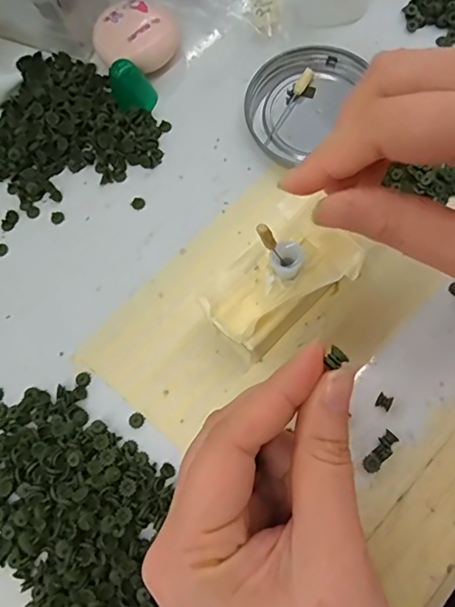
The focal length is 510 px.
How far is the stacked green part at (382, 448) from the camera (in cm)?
23.3
